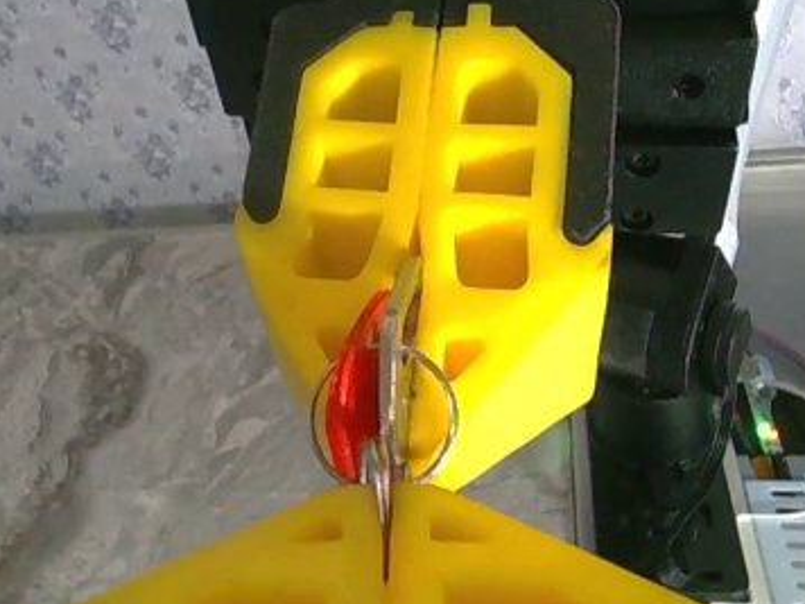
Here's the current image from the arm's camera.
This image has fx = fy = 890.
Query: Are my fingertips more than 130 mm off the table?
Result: Yes
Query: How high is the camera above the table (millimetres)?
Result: ~407 mm
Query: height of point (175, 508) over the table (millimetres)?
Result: ~0 mm
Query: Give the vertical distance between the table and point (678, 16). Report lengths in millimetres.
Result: ~343 mm
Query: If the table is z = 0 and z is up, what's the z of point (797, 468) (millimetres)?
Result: ~0 mm
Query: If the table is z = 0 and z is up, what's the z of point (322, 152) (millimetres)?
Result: ~347 mm
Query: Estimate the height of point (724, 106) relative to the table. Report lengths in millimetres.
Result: ~326 mm
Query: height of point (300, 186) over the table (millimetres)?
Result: ~344 mm
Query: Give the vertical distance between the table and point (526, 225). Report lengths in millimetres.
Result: ~340 mm
